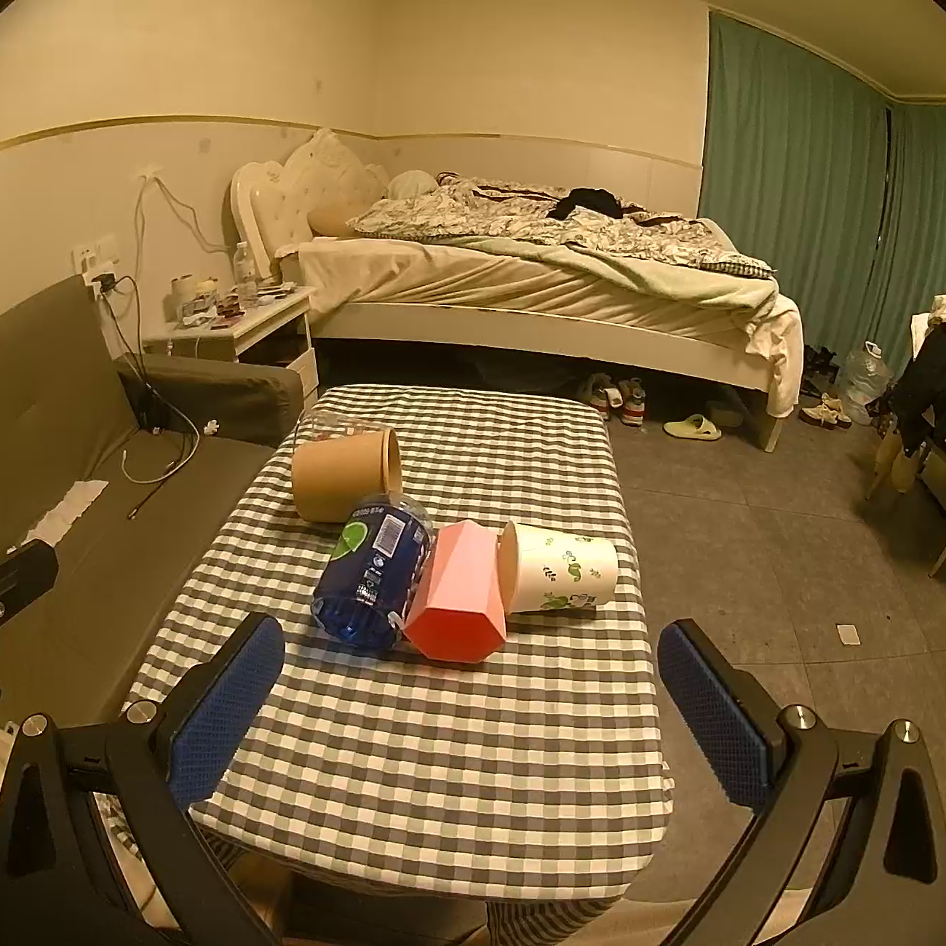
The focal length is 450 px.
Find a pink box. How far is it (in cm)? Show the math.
Position in the image: (455, 622)
Edge pixels: (417, 591), (499, 591)
Apparent span = 499 − 417 = 82 px
Real span ≈ 5.5 cm
Distance = focal length × real span / apparent span = 450 × 5.5 / 82 = 30.2 cm
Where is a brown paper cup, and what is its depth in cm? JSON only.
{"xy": [334, 474], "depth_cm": 36.6}
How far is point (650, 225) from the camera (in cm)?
174.6
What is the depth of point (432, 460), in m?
0.500
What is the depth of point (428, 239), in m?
1.384
